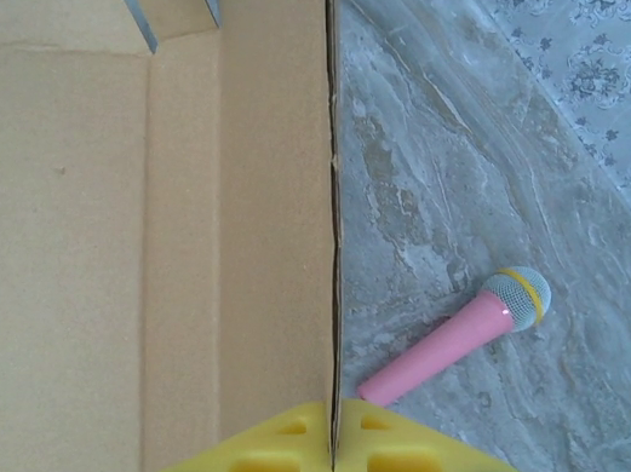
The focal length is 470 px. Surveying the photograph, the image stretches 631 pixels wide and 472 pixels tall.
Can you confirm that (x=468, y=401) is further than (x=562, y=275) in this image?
No

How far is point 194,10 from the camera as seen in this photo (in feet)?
0.926

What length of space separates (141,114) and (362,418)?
0.265 m

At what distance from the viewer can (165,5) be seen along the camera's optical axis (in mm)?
284

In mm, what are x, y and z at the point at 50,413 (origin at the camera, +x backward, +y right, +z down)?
(-263, -148, 99)

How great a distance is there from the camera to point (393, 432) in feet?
0.247

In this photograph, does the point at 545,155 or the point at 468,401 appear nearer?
the point at 468,401

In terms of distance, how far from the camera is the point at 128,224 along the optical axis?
283 millimetres

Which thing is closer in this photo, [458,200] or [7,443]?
[7,443]

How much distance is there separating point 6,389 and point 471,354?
0.328m

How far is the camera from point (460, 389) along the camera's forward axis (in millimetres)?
380

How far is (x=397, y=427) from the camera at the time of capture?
77 millimetres

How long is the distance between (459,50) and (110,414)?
42.7cm

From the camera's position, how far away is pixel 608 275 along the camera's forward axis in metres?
0.456

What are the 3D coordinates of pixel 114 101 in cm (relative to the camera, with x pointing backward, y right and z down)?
(-29.5, -12.4, -8.3)

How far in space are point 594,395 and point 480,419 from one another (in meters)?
0.126

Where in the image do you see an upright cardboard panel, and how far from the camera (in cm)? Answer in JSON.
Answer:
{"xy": [59, 197], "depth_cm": 28.2}

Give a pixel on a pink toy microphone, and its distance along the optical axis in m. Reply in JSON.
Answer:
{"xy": [459, 337], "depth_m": 0.355}

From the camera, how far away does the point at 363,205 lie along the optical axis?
39.0 cm
